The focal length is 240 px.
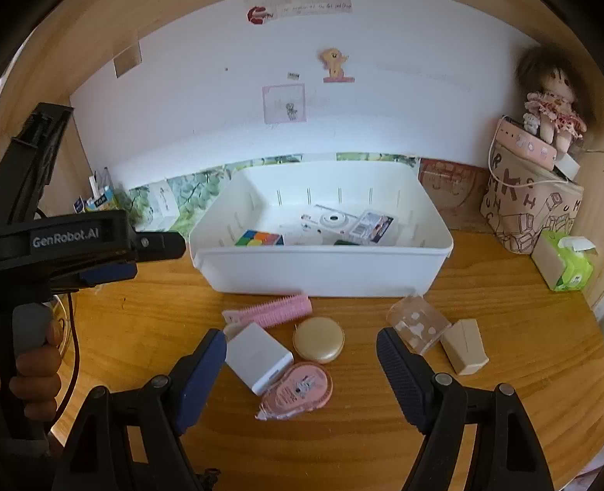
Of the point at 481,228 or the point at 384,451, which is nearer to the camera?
the point at 384,451

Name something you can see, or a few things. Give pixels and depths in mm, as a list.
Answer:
- white charger (258,356): 207 mm
- white bin (322,271): 254 mm
- wooden desk (376,451): 144 mm
- tape dispenser (298,391): 187 mm

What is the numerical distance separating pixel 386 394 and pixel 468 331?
0.111 metres

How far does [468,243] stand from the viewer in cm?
33.8

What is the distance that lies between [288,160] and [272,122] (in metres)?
0.077

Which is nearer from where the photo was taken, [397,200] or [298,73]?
[298,73]

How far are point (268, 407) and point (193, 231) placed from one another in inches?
8.86

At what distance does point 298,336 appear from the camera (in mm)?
236

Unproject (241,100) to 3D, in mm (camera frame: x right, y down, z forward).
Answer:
(-104, -256, 354)

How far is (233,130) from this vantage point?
390 mm

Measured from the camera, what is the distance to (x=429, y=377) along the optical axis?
0.223 feet

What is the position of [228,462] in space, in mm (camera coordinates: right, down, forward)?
(-70, 197, 145)

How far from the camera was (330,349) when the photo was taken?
220mm

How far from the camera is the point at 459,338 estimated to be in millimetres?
196

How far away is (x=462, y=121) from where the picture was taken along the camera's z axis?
31.8 cm

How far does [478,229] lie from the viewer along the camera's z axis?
36.0 cm

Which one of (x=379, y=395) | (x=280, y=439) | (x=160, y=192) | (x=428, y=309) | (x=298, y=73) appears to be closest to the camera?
(x=280, y=439)

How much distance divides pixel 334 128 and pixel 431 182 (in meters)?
0.211
